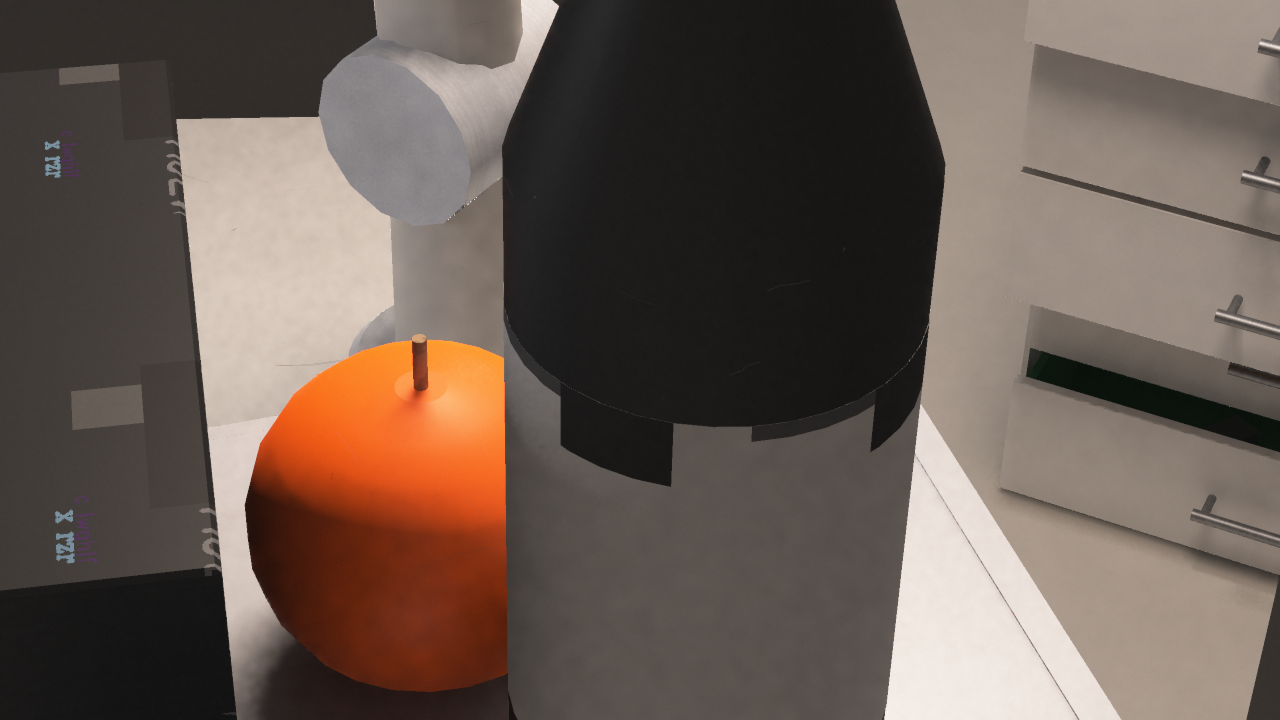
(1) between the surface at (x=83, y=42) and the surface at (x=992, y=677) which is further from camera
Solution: The surface at (x=83, y=42) is deeper.
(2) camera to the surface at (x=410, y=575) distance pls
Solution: 43.2cm from the camera.
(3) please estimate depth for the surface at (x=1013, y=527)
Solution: About 243.3cm.
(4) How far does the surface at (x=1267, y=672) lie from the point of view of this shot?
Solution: It's about 148.5cm away.
